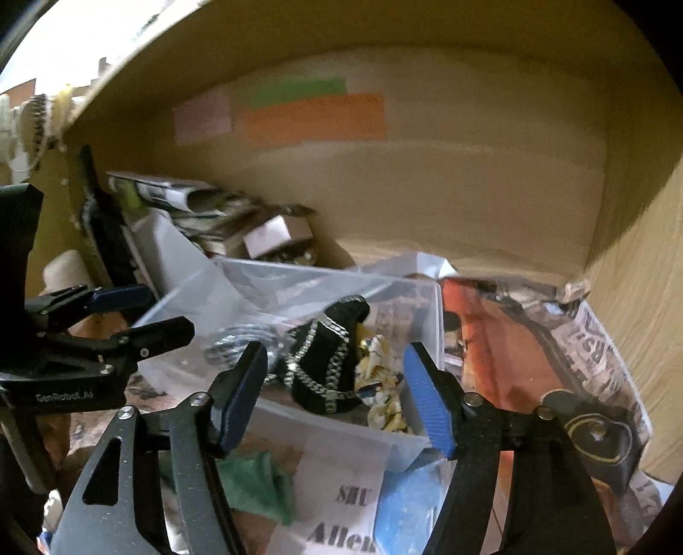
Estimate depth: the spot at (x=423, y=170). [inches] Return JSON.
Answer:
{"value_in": 11.8}
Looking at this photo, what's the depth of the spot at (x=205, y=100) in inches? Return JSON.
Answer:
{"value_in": 12.9}
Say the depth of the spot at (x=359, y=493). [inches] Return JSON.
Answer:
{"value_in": 5.6}
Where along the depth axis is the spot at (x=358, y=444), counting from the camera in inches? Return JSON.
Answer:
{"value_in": 7.1}
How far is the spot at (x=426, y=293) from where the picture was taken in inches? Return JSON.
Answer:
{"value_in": 9.6}
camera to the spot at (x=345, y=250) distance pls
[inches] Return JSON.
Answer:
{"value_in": 15.8}
